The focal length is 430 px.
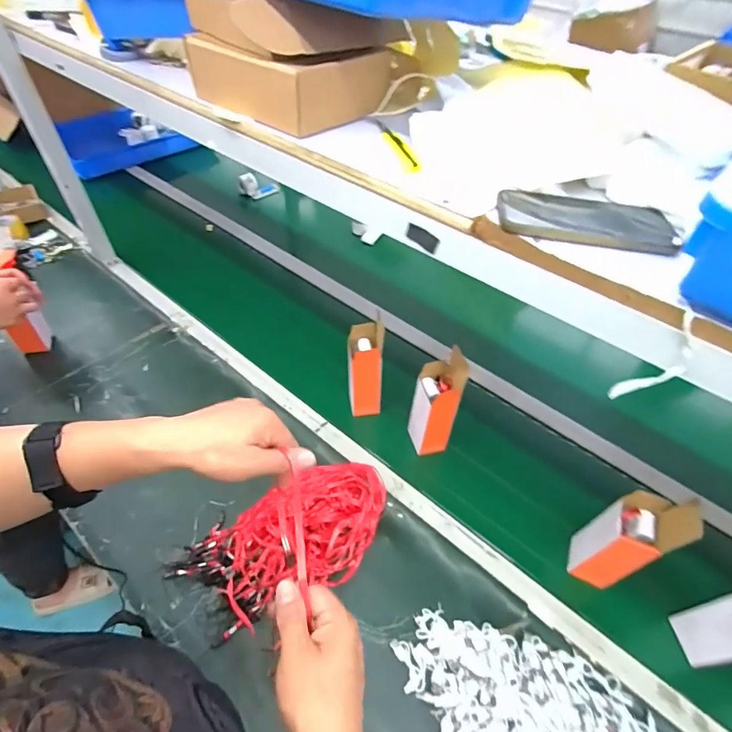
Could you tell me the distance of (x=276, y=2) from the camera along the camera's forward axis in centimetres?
45.2

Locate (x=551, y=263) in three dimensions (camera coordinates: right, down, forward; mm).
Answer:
(161, -89, 376)

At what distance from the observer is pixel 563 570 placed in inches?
29.80

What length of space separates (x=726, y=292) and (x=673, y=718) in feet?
2.053

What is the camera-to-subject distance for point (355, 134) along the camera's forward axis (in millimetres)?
554

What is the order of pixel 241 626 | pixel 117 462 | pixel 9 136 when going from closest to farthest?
pixel 117 462
pixel 241 626
pixel 9 136

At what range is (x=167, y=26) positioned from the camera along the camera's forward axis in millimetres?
613

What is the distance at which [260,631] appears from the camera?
25.54 inches

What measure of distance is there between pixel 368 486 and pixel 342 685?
0.461 metres

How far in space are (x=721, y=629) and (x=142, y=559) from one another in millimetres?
854

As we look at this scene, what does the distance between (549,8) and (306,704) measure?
2442mm

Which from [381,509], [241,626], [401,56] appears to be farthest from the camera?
[381,509]

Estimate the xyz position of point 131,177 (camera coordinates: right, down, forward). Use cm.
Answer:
(-85.8, -69.1, 158.9)

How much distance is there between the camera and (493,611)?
66.3 centimetres

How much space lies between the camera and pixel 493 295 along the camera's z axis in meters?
1.549

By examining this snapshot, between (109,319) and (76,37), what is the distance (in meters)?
0.596

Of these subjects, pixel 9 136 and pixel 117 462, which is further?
pixel 9 136

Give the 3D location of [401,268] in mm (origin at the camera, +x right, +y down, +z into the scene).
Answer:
(132, -360, 1598)

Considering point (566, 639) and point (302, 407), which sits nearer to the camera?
point (566, 639)

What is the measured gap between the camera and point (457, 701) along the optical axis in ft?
1.918

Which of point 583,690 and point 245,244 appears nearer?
point 583,690

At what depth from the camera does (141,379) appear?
96.8 cm

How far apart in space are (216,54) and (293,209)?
1.036 m
